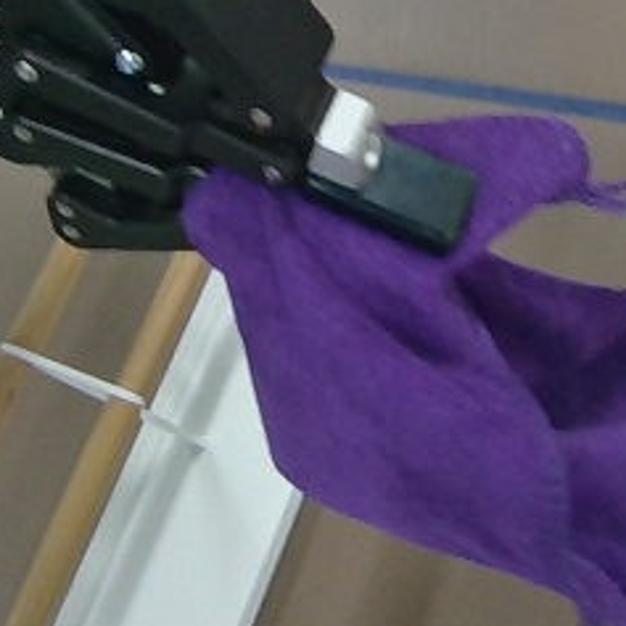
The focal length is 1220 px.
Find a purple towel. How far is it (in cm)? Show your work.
Position in the image: (508, 416)
Edge pixels: (381, 527), (527, 119)
Apparent span = √((527 − 381)² + (527 − 119)²) = 433 px
True span ≈ 10.4 cm
Depth = focal length × true span / apparent span = 1220 × 10.4 / 433 = 29.3 cm
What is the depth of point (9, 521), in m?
0.662
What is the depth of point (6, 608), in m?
0.632
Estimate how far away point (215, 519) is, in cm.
58.3
